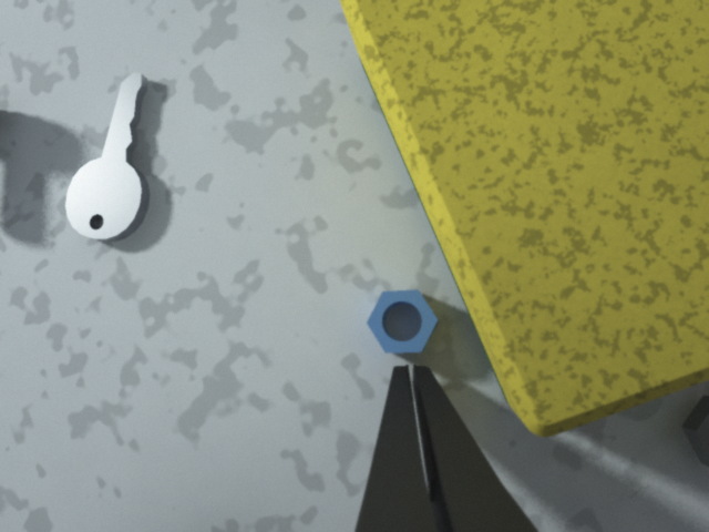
camera range to the surface at 456,401 (mm): 112
closest to lens, the nut at 381,321 or the sponge at 559,185: sponge
the sponge at 559,185 to the key at 113,175 dist (mm): 105
distance from the surface at 349,440 to the nut at 381,321 (mm): 27
